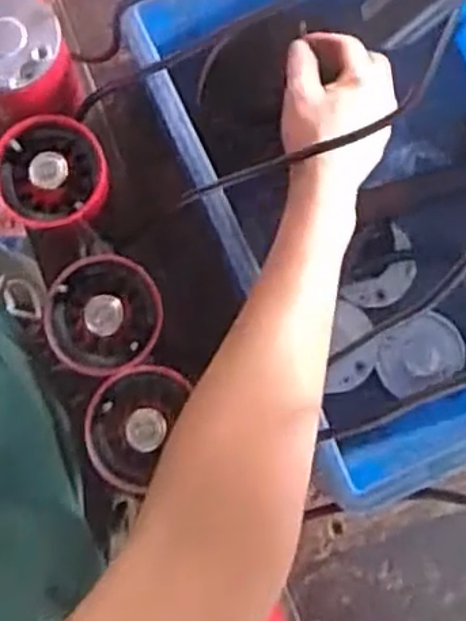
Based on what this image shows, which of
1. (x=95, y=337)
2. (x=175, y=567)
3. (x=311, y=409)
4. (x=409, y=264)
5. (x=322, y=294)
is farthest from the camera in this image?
(x=409, y=264)

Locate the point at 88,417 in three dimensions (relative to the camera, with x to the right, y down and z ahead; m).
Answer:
(-0.094, 0.066, 0.551)

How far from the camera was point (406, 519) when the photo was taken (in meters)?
0.729

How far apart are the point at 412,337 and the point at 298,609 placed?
236 mm

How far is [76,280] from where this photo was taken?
58.2cm

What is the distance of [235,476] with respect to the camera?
0.424 meters

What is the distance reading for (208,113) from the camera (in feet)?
2.374

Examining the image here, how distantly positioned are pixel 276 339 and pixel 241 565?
5.08 inches

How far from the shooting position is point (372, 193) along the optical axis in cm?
69.4

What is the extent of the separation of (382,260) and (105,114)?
27.9 cm

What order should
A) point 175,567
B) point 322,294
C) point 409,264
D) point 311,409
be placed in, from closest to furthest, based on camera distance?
1. point 175,567
2. point 311,409
3. point 322,294
4. point 409,264

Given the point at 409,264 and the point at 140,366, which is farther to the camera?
the point at 409,264

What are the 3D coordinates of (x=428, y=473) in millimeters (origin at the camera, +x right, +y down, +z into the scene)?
(129, 103, 578)

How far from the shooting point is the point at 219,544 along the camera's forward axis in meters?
0.397

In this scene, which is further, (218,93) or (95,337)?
(218,93)

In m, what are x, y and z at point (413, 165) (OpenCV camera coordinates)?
(0.159, -0.129, 0.713)

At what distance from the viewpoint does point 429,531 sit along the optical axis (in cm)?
73.7

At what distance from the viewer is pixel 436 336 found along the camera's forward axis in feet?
2.315

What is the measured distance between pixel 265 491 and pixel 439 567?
1.222ft

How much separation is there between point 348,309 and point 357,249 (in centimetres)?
5.5

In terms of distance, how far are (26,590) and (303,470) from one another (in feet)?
0.466

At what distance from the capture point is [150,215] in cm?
73.0
